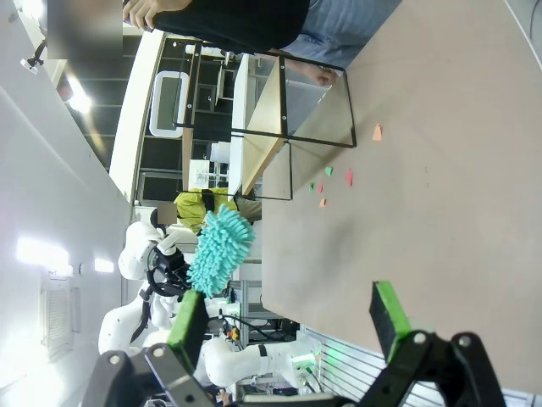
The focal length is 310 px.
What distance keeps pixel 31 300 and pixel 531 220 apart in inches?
120.15

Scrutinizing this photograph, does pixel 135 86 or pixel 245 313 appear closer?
pixel 245 313

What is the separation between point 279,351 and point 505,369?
876 millimetres

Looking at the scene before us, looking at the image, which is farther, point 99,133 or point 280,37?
point 99,133

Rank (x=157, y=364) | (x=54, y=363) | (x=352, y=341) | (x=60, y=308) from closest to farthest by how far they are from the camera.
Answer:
(x=157, y=364)
(x=352, y=341)
(x=54, y=363)
(x=60, y=308)

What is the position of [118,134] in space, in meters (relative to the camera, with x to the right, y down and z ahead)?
(-2.773, -1.353, 4.894)

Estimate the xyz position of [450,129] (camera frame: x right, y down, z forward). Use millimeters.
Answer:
(238, -107, 347)

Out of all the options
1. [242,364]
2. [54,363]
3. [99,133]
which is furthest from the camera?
[99,133]

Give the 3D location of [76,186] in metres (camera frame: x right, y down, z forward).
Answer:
(-2.302, -0.275, 3.069)

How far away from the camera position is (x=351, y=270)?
1.937 ft

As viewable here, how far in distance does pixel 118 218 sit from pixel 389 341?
5326 millimetres

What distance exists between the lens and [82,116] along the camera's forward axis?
4667 millimetres

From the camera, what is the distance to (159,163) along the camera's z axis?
17.231 feet

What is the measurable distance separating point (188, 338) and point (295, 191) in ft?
2.754

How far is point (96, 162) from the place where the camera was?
3.715 metres

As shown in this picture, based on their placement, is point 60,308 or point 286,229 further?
point 60,308

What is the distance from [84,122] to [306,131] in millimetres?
5378

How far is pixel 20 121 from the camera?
1.764m

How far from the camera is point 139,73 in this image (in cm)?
491.5

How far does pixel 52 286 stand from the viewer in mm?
2403

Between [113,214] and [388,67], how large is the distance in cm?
488.1

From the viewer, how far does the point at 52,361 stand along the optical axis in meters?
2.159

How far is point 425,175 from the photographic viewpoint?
397 mm
